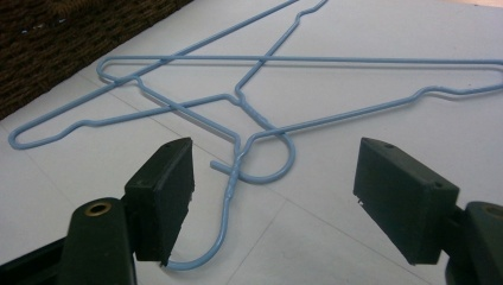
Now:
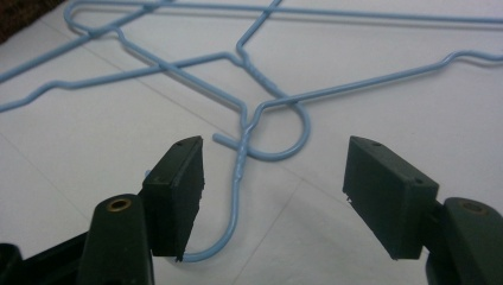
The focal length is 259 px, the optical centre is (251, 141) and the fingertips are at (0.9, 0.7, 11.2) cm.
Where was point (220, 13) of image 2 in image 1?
[223, 63]
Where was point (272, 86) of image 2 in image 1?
[263, 120]
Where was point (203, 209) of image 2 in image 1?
[196, 225]
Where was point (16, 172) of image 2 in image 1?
[43, 195]
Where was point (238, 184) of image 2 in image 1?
[229, 203]
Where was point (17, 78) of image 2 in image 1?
[53, 119]
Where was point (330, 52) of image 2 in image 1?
[315, 91]
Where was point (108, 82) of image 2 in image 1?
[126, 120]
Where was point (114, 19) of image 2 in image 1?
[136, 70]
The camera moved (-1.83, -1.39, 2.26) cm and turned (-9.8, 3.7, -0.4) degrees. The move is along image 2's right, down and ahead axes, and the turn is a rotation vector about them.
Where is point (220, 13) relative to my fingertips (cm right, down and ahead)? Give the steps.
Match in image 1: (223, 63)
Lens distortion: small
Corrected for the turn = (223, 63) rotated by (9.8, -3.7, 0.4) degrees = (204, 10)
Shift in x = 204 − 220 = -16 px
Pixels from centre = 204 − 251 = -47 px
Depth = (focal length × move right − pixels from centre × move ahead) / shift = (259 × (-1.83) − (-47) × 2.26) / (-16) = (-473.97 − (-106.22)) / (-16) = -367.75 / (-16) = 23.0 cm
Right of the camera = (x − centre x) × depth / focal length = (220 − 251) × 23.0 / 259 = -2.8 cm
Down from the camera = (y − centre y) × depth / focal length = (13 − 141) × 23.0 / 259 = -11.4 cm
From the fingertips = (right, down, depth) − fingertips = (-2.8, -11.4, 23.0) − (0.9, 0.7, 11.2) = (-3.7, -12.1, 11.8) cm
Between the fingers? no
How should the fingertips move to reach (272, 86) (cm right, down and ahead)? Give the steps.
Match in image 1: (263, 120)
Lens distortion: small
Corrected for the turn = (263, 120) rotated by (9.8, -3.7, 0.4) degrees = (247, 74)
Shift in x = 247 − 272 = -25 px
Pixels from centre = 247 − 251 = -4 px
Depth = (focal length × move right − pixels from centre × move ahead) / shift = (259 × (-1.83) − (-4) × 2.26) / (-25) = (-473.97 − (-9.04)) / (-25) = -464.93 / (-25) = 18.6 cm
Right of the camera = (x − centre x) × depth / focal length = (272 − 251) × 18.6 / 259 = 1.5 cm
Down from the camera = (y − centre y) × depth / focal length = (86 − 141) × 18.6 / 259 = -3.9 cm
From the fingertips = (right, down, depth) − fingertips = (1.5, -3.9, 18.6) − (0.9, 0.7, 11.2) = (0.6, -4.6, 7.4) cm
Between the fingers? no
